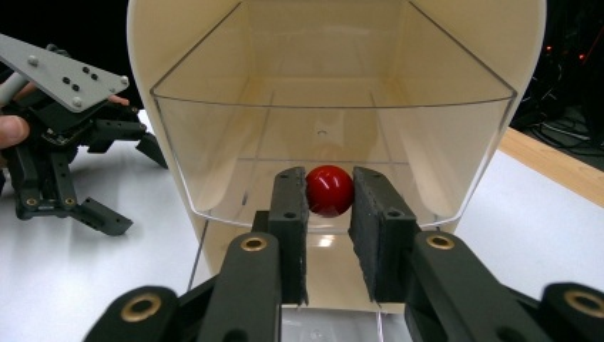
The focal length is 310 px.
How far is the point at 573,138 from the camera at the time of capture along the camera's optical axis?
1.673 meters

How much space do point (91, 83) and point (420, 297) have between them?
266 mm

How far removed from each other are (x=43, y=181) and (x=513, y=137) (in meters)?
0.512

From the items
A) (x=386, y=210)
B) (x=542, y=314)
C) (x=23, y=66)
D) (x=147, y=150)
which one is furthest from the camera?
(x=147, y=150)

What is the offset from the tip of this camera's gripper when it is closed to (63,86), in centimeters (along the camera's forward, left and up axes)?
(10.4, 17.6, 6.6)

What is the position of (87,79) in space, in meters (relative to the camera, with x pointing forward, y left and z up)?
(0.232, 0.162, 0.069)

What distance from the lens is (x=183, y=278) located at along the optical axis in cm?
23.4

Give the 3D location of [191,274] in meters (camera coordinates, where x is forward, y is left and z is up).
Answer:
(0.236, 0.084, -0.079)

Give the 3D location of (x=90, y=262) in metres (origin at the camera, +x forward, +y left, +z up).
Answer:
(0.245, 0.168, -0.074)

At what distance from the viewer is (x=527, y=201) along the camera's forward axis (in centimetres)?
29.2

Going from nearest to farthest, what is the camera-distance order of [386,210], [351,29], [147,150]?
[386,210], [351,29], [147,150]

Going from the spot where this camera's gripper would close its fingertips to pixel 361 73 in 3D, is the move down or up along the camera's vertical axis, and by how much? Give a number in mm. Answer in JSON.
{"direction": "up", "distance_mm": 103}

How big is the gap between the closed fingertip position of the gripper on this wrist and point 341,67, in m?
0.221

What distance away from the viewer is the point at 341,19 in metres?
0.281

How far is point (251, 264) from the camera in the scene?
62 mm

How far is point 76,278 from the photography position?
0.234 metres

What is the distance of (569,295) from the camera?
0.183ft

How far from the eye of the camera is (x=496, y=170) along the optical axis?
32.9 cm

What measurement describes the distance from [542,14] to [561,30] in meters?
2.065

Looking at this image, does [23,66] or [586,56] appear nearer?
[23,66]

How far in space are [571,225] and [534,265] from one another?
68 mm

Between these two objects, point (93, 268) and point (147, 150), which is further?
point (147, 150)

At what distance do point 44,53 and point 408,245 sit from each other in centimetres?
26.6

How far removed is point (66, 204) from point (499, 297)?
27.6cm

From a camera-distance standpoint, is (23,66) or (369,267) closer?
(369,267)

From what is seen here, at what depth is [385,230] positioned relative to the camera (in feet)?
0.245

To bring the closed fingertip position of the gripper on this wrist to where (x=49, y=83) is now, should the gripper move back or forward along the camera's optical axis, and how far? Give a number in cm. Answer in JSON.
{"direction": "forward", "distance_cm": 9.7}
